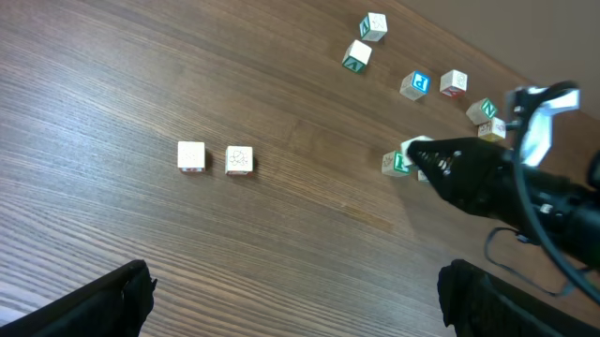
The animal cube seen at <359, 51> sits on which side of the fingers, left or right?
Right.
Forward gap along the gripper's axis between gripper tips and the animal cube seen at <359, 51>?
40.8 centimeters.
